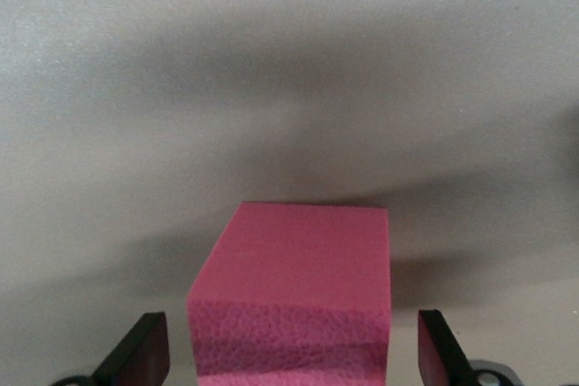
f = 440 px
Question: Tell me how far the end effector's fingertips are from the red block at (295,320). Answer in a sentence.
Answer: That's about 4.7 cm.

